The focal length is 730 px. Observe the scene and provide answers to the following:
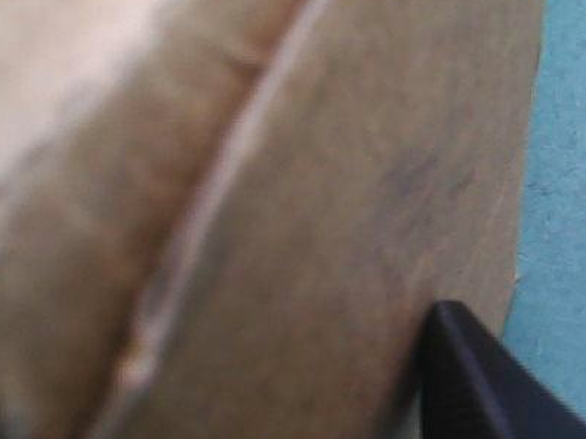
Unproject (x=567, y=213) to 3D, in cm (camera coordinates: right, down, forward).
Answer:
(8.7, -0.2, 23.0)

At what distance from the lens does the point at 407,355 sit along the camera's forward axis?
11.7 centimetres

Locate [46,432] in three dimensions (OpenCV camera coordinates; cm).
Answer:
(-1.9, 1.6, 5.8)

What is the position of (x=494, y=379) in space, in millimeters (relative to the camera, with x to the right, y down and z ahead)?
(26, 20, 94)

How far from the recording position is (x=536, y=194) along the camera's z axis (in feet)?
0.771

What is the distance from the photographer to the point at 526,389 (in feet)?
0.302

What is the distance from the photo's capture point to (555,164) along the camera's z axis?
0.780ft

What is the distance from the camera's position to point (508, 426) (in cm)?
8.4

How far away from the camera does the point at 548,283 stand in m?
0.223

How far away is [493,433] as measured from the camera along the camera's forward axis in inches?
3.27

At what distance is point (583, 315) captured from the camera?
0.217 m

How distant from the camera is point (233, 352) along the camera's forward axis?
0.073 metres
